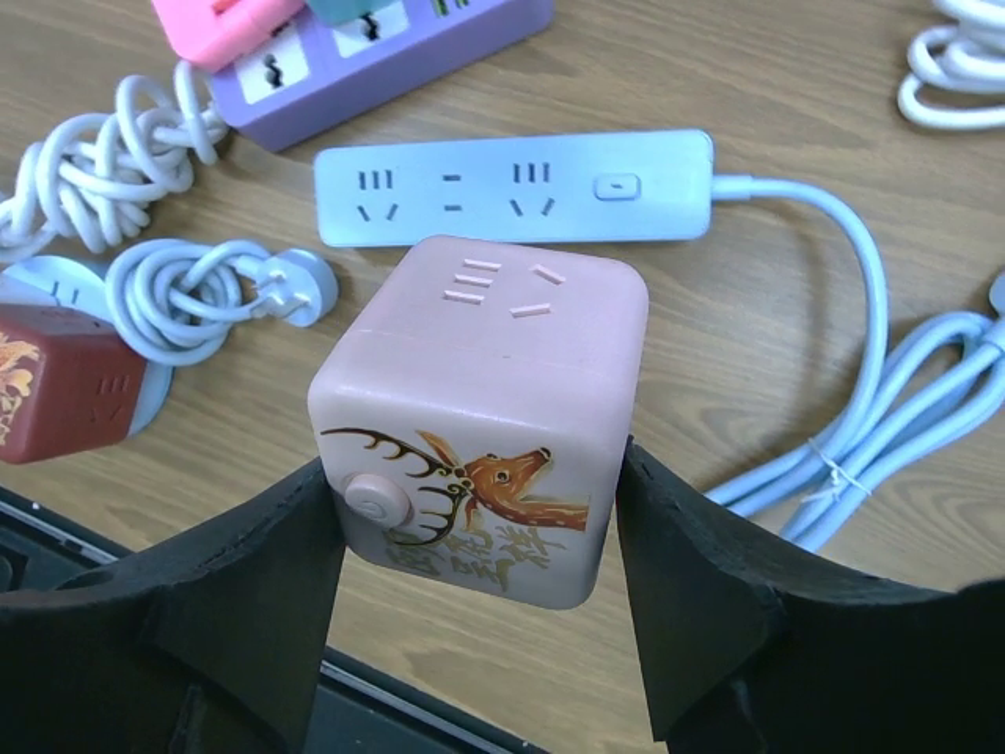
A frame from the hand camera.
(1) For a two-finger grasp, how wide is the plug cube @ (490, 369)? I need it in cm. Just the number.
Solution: 5.4
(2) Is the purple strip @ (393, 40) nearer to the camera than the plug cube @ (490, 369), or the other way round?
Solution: plug cube
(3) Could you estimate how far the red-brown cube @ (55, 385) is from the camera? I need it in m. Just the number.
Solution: 0.252
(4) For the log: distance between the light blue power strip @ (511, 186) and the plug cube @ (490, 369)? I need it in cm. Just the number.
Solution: 17.7
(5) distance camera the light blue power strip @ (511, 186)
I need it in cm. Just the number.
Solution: 26.4
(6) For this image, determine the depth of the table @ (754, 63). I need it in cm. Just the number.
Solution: 27.3
